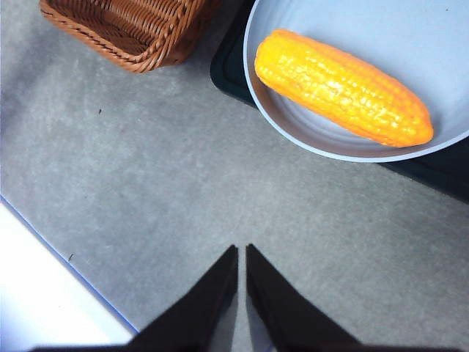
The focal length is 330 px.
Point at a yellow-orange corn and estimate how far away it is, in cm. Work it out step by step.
Position in the image: (321, 77)
Edge pixels: (260, 45), (432, 136)
Size in pixels = sqrt((432 - 260)^2 + (136 - 45)^2) = 195 px
Physical size ≈ 13.3 cm
Distance from the camera = focal length * physical size / size in pixels = 330 * 13.3 / 195 = 22.5 cm
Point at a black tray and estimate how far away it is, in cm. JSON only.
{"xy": [442, 170], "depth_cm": 22.6}
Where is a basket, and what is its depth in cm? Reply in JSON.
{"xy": [143, 36], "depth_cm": 35.0}
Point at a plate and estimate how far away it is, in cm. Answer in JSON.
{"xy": [415, 40], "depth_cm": 24.7}
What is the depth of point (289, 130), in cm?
24.9
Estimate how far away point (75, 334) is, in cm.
32.6
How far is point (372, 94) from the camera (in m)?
0.212
